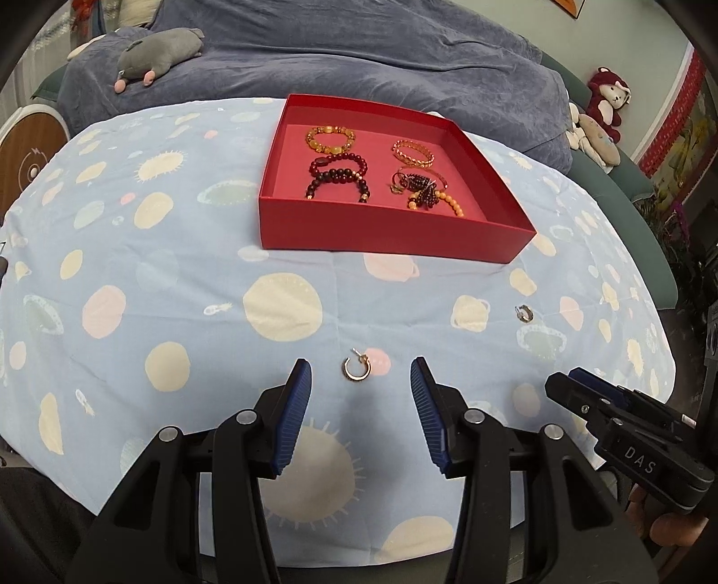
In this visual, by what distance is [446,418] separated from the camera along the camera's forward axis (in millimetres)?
76

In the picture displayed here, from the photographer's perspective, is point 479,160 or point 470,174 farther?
point 470,174

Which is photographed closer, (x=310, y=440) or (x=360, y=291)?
(x=310, y=440)

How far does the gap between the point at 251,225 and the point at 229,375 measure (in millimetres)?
122

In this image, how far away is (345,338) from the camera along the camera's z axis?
17.8cm

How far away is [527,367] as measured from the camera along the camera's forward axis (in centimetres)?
19.5

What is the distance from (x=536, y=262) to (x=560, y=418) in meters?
0.179

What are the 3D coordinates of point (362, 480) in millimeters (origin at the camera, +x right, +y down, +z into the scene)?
(2, 107, 130)

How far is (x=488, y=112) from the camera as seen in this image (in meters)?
0.810

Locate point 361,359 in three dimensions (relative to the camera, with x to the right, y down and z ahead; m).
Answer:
(0.001, 0.043, 0.172)

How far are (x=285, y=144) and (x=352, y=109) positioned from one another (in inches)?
4.35

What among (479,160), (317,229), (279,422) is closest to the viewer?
(279,422)

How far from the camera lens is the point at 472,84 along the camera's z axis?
90.5cm

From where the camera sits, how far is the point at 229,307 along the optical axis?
0.559ft

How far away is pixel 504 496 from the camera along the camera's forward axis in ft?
0.144

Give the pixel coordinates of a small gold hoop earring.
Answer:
(357, 369)

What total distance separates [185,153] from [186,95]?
672 mm

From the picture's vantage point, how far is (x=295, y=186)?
24.8cm
